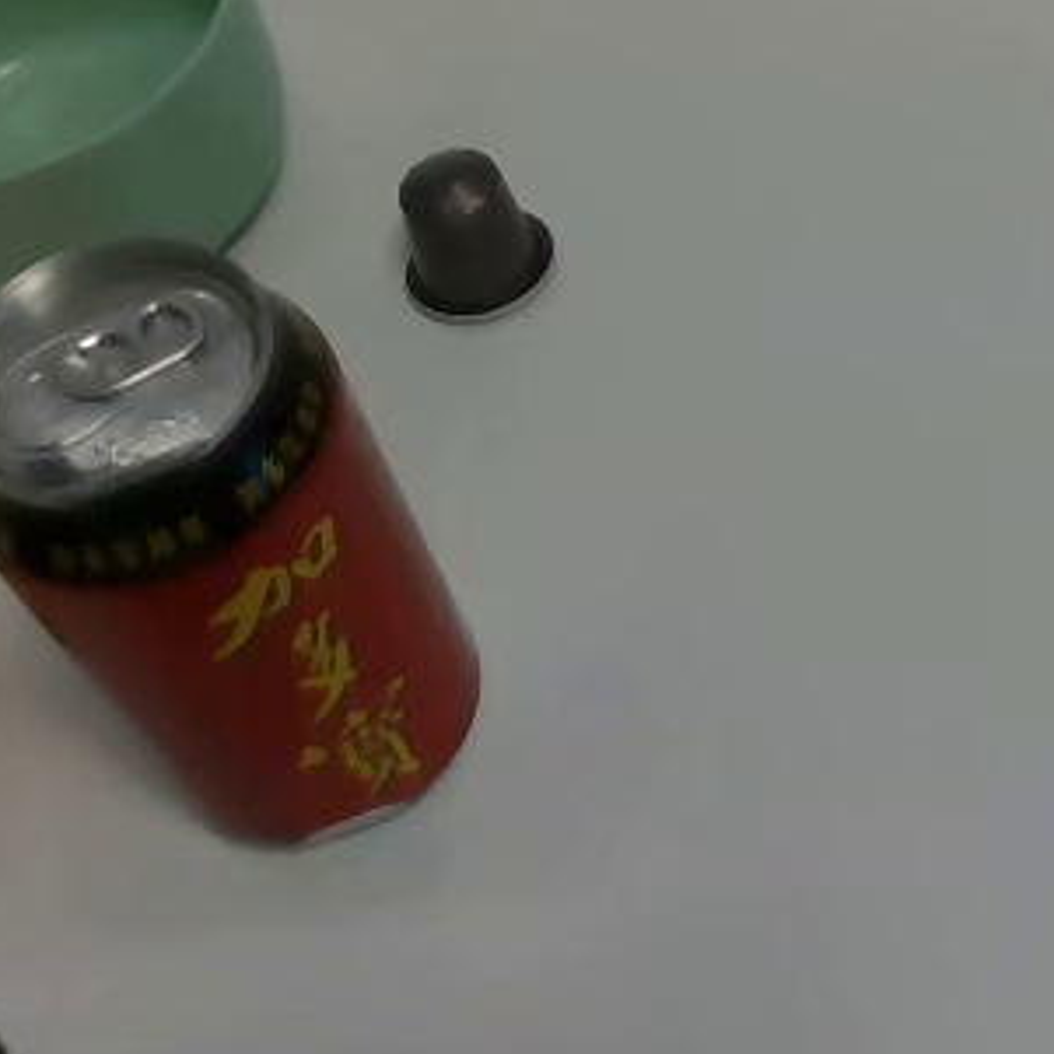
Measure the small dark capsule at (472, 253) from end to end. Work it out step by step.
Actual size ≈ 3.7 cm
Edges: (409, 174), (511, 303)
Size in pixels = √((511 − 409)² + (303 − 174)²) = 164 px
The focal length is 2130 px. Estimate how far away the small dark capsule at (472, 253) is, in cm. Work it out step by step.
Distance = focal length × actual size / size in pixels = 2130 × 3.7 / 164 = 48.1 cm
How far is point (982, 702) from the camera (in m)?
0.417
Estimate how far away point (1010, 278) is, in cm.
48.5
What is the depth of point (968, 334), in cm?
47.6
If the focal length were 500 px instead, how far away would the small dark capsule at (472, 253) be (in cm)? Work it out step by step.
Distance = focal length × actual size / size in pixels = 500 × 3.7 / 164 = 11.3 cm
